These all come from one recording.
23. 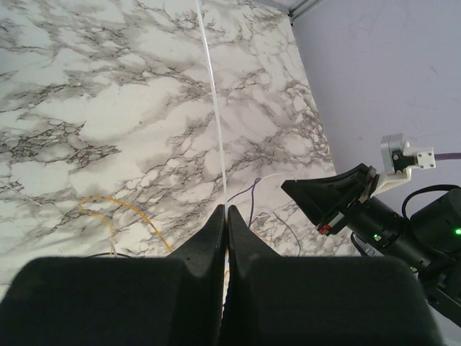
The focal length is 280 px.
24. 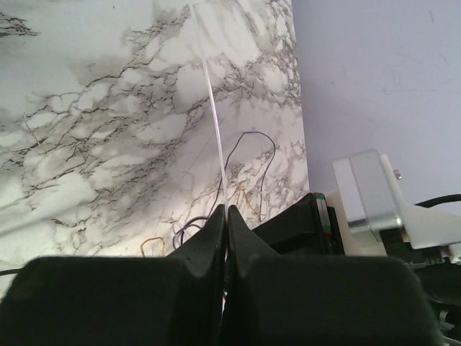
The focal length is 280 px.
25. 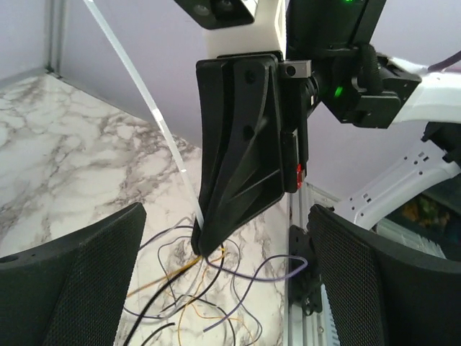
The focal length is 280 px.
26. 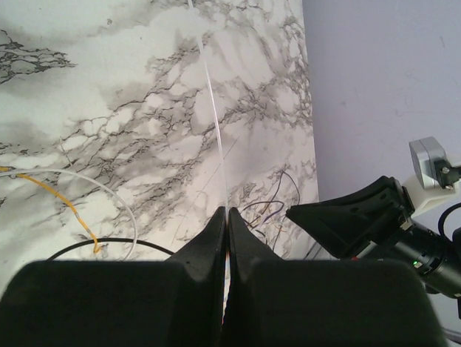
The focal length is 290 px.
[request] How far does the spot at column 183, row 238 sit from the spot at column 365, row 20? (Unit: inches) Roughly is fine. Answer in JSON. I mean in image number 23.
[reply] {"answer_in": 28}
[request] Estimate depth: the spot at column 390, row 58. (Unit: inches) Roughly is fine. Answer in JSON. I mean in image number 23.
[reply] {"answer_in": 27}
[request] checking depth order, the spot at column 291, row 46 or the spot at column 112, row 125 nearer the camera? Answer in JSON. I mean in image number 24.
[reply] {"answer": "spot at column 112, row 125"}
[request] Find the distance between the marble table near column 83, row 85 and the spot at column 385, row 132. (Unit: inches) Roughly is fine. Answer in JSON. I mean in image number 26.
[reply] {"answer_in": 26}
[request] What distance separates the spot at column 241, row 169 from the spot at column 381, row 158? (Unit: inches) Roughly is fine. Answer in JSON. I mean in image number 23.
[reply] {"answer_in": 17}
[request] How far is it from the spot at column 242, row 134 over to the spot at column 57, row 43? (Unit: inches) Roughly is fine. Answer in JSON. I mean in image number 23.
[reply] {"answer_in": 13}
